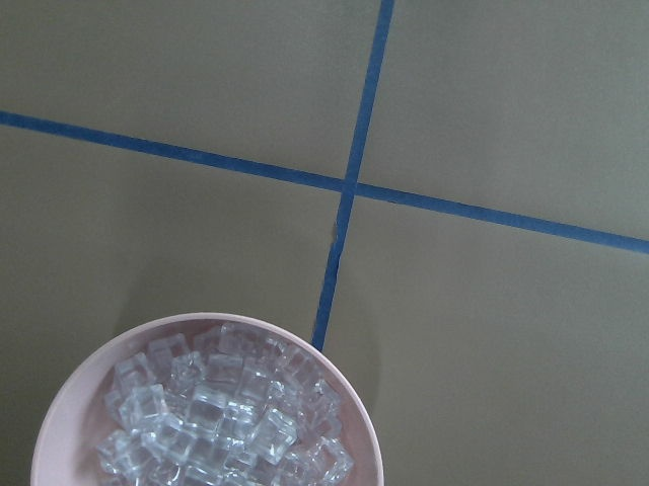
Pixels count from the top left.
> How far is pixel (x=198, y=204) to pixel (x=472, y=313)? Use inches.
Estimated: 9.0in.
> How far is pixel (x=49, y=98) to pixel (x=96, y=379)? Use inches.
Estimated: 8.7in.
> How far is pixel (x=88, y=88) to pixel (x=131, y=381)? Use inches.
Estimated: 8.9in.
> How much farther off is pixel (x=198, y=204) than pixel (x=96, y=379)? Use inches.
Estimated 2.8in.
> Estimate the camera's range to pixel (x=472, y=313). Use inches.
14.4in or so.
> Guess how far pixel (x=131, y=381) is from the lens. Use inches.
About 12.0in from the camera.
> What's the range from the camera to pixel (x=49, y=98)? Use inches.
14.3in, roughly.
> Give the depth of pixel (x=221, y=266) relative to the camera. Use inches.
Maybe 14.3in.
